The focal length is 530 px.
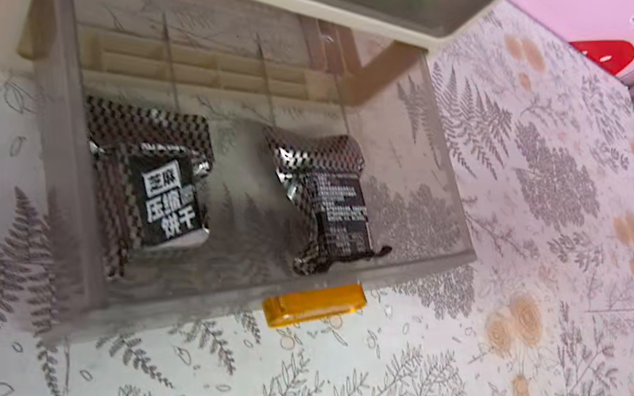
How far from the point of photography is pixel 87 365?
21.2 cm

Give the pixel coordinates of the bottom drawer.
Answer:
(76, 175)

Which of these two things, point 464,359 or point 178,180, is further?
point 464,359

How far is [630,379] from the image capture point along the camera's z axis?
1.499 feet

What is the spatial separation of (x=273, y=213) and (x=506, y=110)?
0.308 m

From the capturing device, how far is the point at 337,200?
0.276m

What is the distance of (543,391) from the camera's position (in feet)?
1.236

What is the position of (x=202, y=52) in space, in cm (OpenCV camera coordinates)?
(-5.8, -7.0, 28.3)

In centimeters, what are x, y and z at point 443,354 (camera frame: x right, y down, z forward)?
(8.1, 9.3, 33.0)

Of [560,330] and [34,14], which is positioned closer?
[34,14]

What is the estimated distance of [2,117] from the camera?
0.228m

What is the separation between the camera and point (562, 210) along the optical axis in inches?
19.43

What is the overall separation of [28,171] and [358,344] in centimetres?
17.7

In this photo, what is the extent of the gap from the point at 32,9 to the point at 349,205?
0.157 meters

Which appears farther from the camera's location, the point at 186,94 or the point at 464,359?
the point at 464,359

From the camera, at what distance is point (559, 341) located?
412 millimetres

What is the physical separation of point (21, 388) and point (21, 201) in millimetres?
67

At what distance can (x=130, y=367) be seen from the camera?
0.722 ft
